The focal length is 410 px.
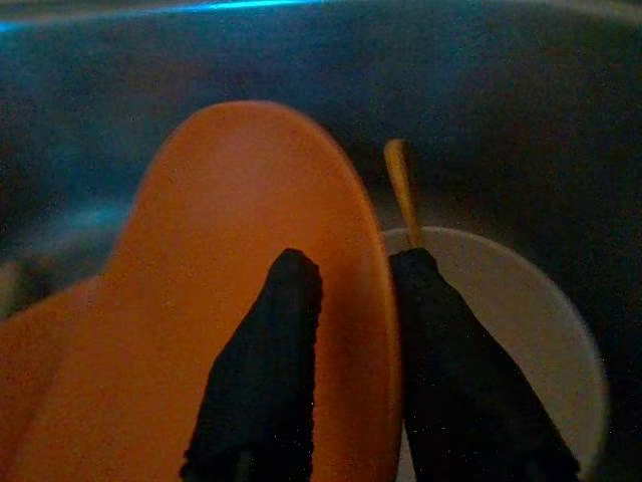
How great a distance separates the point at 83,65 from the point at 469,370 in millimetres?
313

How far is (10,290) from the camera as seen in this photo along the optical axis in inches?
11.24

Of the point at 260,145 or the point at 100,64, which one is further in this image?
the point at 100,64

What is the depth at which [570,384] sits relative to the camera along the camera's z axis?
0.668 feet

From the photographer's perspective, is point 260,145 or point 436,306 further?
point 260,145

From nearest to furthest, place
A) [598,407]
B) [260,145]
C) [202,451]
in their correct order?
[202,451] → [260,145] → [598,407]

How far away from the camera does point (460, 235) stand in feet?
0.905

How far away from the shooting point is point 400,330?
77 mm

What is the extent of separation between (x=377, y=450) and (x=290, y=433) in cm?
2.2

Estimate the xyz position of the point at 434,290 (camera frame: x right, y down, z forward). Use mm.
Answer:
(21, 10, 75)

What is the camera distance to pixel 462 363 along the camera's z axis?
62 mm

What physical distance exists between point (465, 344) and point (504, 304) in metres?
0.195

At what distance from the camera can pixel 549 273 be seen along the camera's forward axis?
241 mm

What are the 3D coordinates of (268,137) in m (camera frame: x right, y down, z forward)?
(-0.018, -0.036, 0.141)

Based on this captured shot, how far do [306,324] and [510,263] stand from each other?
0.732ft

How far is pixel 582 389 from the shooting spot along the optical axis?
200 mm

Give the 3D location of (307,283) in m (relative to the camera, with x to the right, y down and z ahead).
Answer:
(-0.002, 0.009, 0.079)

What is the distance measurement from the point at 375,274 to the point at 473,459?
38 mm

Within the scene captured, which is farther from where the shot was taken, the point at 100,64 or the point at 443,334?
the point at 100,64

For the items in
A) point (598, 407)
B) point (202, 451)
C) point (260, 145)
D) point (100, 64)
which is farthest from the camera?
point (100, 64)

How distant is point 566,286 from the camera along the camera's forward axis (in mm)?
230

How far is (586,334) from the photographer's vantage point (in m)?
0.215
